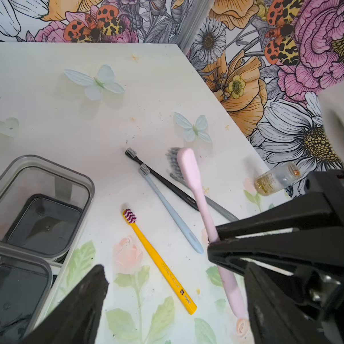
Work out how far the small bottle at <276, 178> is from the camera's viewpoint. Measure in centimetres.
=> 45 centimetres, roughly.
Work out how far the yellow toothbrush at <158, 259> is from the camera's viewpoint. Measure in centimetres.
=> 31 centimetres, roughly.
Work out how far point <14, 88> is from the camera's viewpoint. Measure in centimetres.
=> 33 centimetres, roughly.
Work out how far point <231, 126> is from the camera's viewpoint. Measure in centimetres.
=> 57 centimetres, roughly.
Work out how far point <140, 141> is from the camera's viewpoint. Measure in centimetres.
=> 40 centimetres, roughly.
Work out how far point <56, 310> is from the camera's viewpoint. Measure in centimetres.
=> 7 centimetres, roughly.
